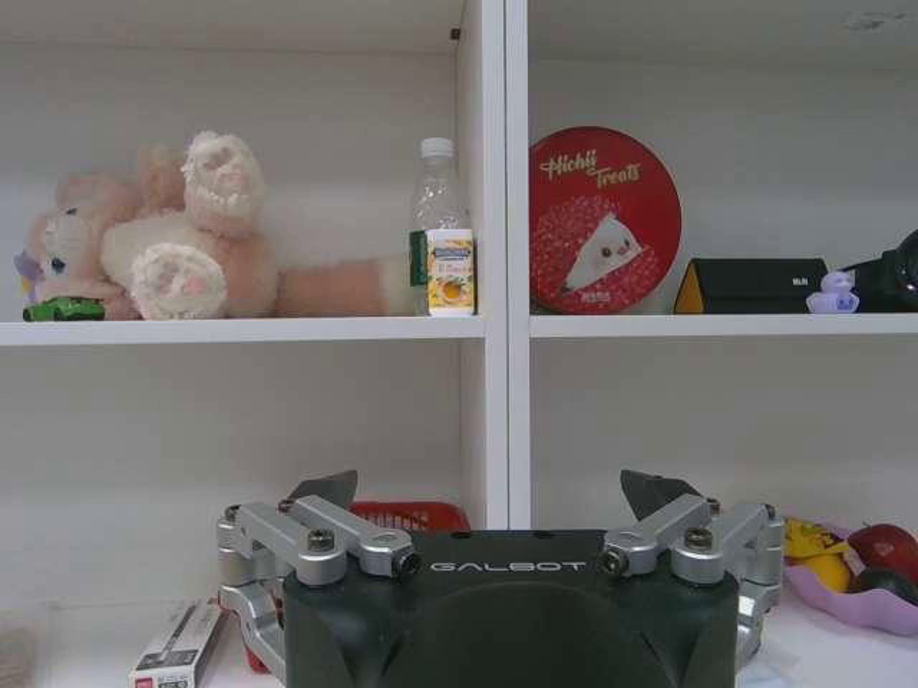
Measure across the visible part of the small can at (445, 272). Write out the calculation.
True size ~ 4.1 cm
Edges: (427, 273), (473, 272)
Apparent size = sqrt((473 - 427)**2 + (273 - 272)**2) = 46 px
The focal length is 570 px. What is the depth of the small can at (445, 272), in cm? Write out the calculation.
Depth = focal length * true size / apparent size = 570 * 4.1 / 46 = 50.8 cm
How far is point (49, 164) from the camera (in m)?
0.650
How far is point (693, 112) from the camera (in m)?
0.725
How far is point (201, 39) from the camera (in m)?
0.635
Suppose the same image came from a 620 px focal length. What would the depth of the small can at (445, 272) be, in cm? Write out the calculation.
Depth = focal length * true size / apparent size = 620 * 4.1 / 46 = 55.3 cm
